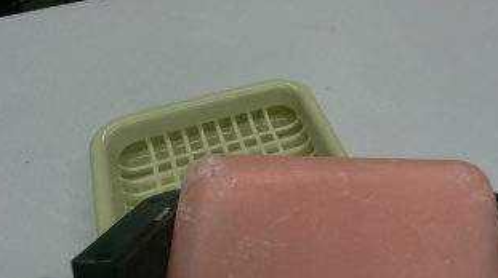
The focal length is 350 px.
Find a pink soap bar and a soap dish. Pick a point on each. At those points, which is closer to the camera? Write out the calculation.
Pink soap bar: pixel (340, 275), depth ~ 6.3 cm
Soap dish: pixel (261, 119), depth ~ 21.2 cm
Comparison: 6.3 < 21.2
Closer: pink soap bar
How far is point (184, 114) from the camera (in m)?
0.192
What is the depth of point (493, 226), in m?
0.070
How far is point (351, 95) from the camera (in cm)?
24.5
